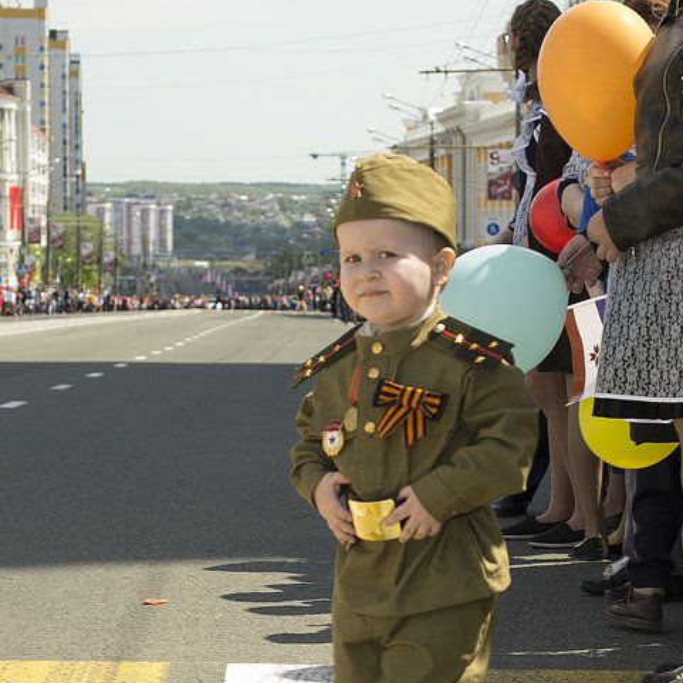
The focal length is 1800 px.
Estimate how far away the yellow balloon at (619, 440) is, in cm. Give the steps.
Endpoints: (579, 404), (673, 452)
Actual size ≈ 34.4 cm
Size in the image = sqrt((673 - 579)^2 + (452 - 404)^2) = 106 px
Distance = focal length * actual size / size in the image = 1800 * 34.4 / 106 = 584.2 cm
